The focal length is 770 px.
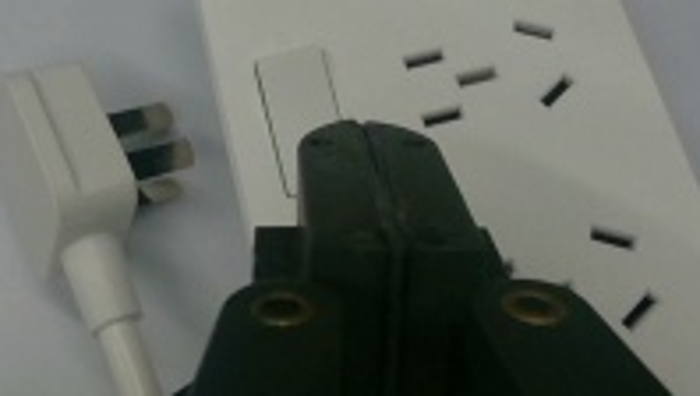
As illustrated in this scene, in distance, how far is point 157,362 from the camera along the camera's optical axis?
0.529ft

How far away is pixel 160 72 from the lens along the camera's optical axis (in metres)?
0.178

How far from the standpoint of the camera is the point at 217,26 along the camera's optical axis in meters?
0.154

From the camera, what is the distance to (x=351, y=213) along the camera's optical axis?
77mm

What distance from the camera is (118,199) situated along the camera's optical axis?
138mm

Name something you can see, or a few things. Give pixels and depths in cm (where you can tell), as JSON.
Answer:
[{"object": "rocker switch", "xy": [284, 125]}, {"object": "power strip", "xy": [535, 65], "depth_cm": 15.1}]

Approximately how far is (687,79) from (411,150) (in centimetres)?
11.4

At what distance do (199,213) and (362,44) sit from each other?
0.052 m

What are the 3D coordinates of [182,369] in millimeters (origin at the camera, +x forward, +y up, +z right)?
(161, -36, -36)

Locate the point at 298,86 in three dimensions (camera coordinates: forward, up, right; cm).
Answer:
(15.0, 2.2, -1.0)

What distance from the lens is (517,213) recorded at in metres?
0.144

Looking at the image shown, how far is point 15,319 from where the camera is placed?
16.3 cm

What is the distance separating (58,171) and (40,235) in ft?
0.058

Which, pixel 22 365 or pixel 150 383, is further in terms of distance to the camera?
pixel 22 365

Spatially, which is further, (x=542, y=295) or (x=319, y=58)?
(x=319, y=58)

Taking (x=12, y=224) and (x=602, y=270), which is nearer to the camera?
(x=602, y=270)

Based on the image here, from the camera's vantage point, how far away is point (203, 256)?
167mm

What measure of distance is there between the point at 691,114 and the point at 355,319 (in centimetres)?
12.8
